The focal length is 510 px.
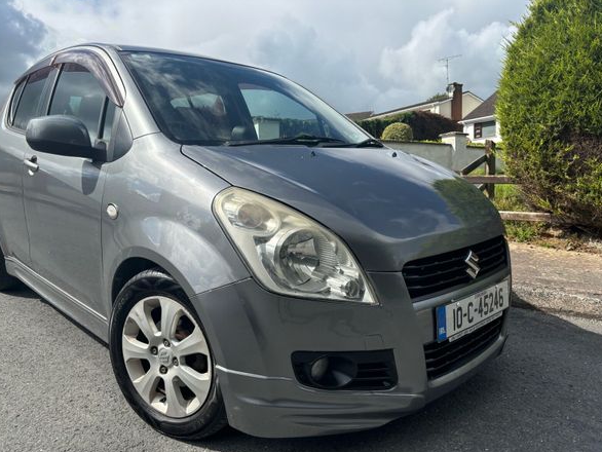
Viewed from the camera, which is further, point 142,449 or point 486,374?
point 486,374

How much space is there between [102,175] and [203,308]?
944 millimetres

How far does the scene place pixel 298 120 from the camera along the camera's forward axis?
10.1 ft

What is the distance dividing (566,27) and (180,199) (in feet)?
15.7

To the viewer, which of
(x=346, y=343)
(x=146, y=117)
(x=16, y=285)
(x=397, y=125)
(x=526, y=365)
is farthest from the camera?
(x=397, y=125)

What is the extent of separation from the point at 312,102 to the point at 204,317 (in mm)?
2019

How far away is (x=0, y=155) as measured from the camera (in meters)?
3.50

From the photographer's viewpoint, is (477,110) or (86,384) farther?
(477,110)

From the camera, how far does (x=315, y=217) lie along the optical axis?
1.86 m

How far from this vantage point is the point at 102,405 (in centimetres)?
243

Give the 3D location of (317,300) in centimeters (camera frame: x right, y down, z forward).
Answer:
(6, 26, 178)

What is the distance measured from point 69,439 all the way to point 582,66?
5149 millimetres

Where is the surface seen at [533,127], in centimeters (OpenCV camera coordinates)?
(236, -100, 521)

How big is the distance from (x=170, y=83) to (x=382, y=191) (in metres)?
1.27

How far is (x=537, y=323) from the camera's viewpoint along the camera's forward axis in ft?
11.9

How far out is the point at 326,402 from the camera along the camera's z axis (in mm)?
1831

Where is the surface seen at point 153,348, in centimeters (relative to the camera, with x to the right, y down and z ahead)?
(-62, 51, 214)

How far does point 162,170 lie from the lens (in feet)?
6.92

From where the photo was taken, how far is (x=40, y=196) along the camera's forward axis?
2.88 meters

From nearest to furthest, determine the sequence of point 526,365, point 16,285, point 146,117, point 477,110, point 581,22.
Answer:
point 146,117 < point 526,365 < point 16,285 < point 581,22 < point 477,110

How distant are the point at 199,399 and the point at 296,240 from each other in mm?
759

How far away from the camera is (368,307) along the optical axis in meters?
1.80
